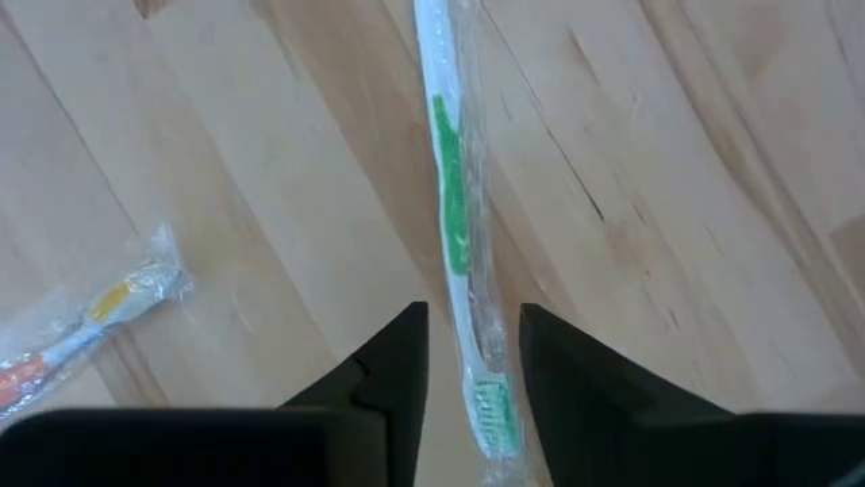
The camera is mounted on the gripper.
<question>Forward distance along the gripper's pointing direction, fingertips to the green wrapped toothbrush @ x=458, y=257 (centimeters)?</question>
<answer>5.4</answer>
